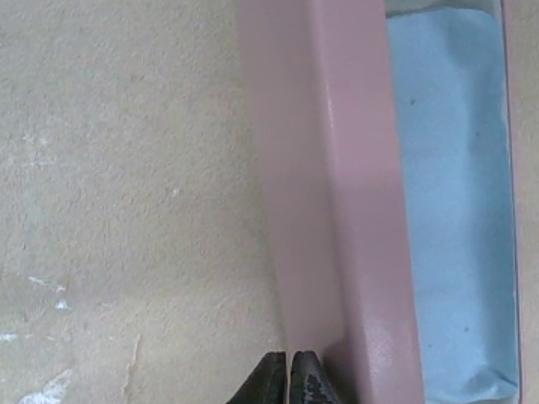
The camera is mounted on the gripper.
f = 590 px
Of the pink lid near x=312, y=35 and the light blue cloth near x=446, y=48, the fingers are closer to the pink lid.
